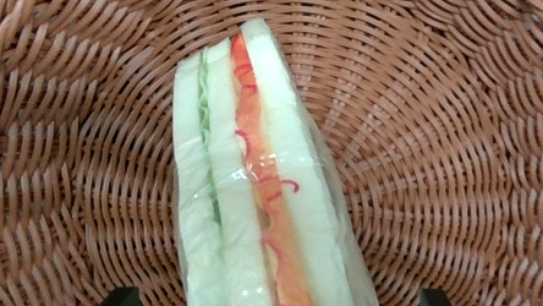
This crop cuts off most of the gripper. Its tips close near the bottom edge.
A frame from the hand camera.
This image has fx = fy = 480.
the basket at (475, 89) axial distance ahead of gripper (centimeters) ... 8
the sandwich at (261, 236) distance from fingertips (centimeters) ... 3
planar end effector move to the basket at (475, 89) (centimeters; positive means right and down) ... 9, -7
